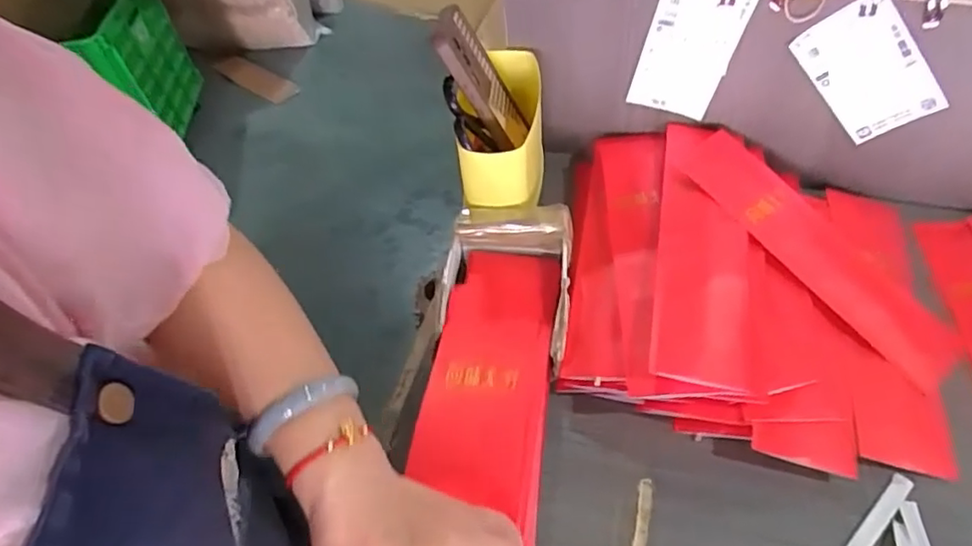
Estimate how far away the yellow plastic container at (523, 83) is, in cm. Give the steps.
Endpoints: (498, 49), (497, 209)
Physical span ≈ 14.7 cm
Span in pixels = √((498 − 497)² + (209 − 49)²) = 160 px
Focal length ≈ 600 px
Depth = focal length × physical span / span in pixels = 600 × 14.7 / 160 = 55.1 cm
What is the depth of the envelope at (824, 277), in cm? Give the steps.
Endpoints: (697, 141), (946, 372)
Physical span ≈ 29.7 cm
Span in pixels = √((946 − 697)² + (372 − 141)²) = 340 px
Depth = focal length × physical span / span in pixels = 600 × 29.7 / 340 = 52.4 cm
